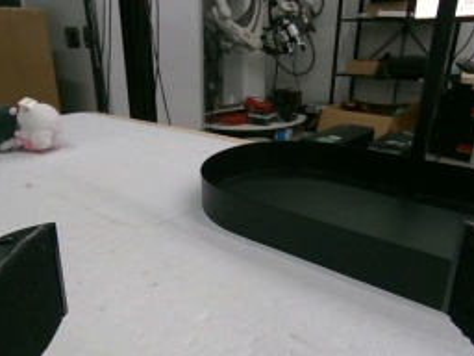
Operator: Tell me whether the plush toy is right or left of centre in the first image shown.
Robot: left
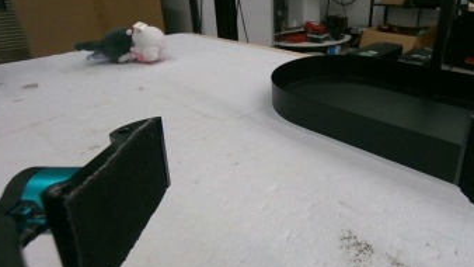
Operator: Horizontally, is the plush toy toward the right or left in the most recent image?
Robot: left
